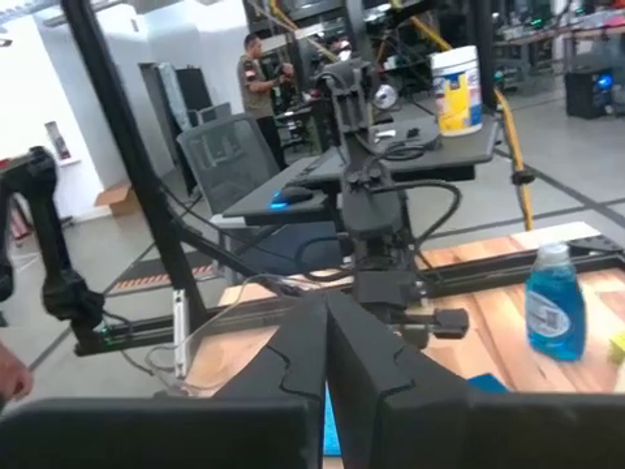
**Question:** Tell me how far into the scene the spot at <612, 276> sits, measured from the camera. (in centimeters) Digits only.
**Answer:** 69.1

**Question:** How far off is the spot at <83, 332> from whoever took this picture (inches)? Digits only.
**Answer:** 31.9

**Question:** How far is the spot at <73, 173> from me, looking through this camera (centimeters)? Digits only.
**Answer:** 499.8

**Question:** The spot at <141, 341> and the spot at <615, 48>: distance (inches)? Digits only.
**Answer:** 211.5

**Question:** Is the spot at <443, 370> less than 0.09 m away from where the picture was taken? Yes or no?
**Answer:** Yes.

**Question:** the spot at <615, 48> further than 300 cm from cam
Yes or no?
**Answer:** Yes.

